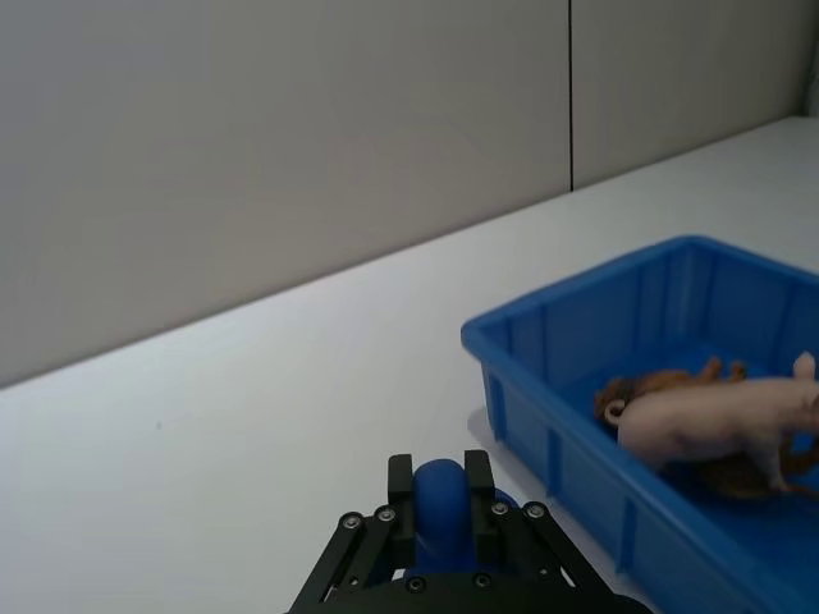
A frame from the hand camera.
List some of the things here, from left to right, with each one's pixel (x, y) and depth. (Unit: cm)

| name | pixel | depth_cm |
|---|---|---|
| blue plastic bin | [544, 354] | 29.0 |
| brown toy animal | [735, 476] | 21.9 |
| pink toy pig | [753, 417] | 19.9 |

